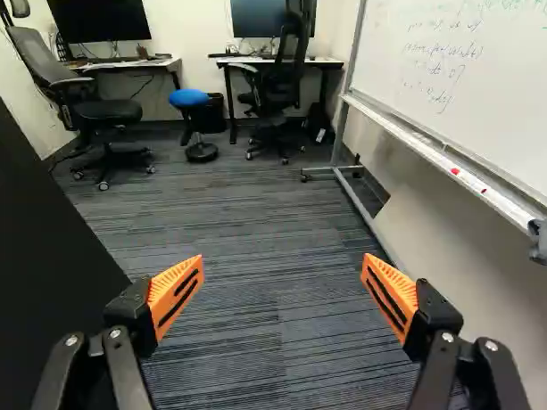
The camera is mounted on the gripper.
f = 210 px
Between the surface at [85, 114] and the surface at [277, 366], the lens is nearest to the surface at [277, 366].
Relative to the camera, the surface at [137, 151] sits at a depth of 210 cm.
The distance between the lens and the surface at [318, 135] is 239 cm.
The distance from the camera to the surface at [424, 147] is 80 cm.
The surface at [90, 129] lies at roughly 158 cm from the camera.
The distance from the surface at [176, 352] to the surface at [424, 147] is 127 cm.
